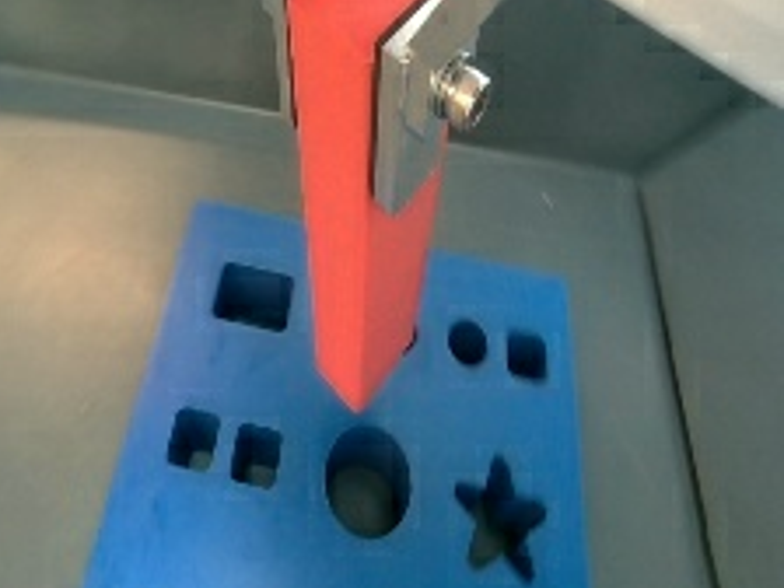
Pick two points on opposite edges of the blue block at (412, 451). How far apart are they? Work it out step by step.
Real size ~ 23.3 cm
Edge pixels: (124, 451), (579, 451)
Size in the image = 579 - 124 = 455 px
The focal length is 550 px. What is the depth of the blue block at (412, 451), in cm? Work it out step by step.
Depth = focal length * real size / size in the image = 550 * 23.3 / 455 = 28.2 cm
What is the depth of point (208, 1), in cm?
40.4
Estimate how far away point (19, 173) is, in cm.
40.8
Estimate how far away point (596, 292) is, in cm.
38.6
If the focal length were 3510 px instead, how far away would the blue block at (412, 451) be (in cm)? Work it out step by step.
Depth = focal length * real size / size in the image = 3510 * 23.3 / 455 = 179.7 cm
